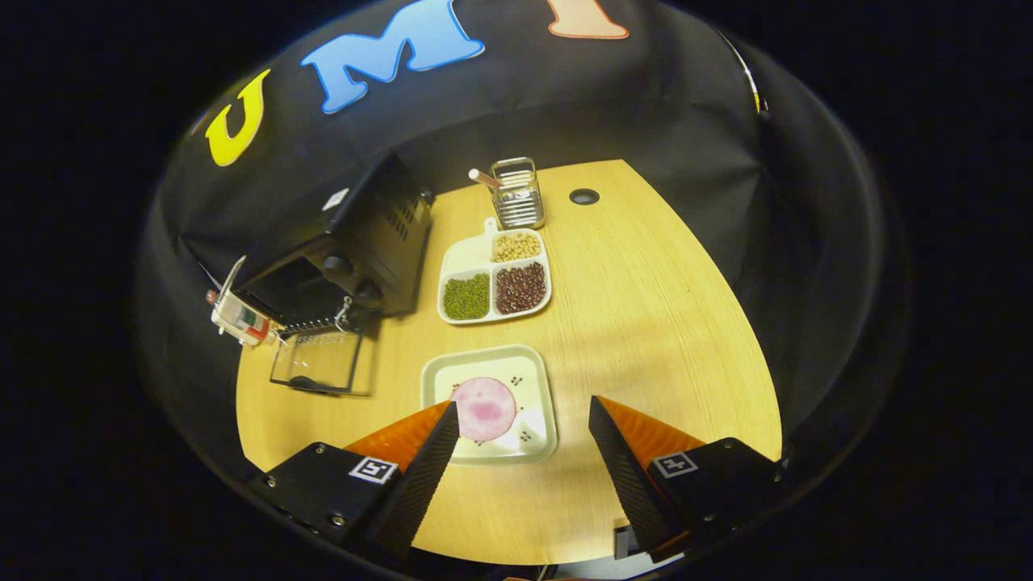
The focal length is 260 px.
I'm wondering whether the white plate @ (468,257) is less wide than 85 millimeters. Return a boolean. false
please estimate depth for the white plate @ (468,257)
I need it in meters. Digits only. 0.372
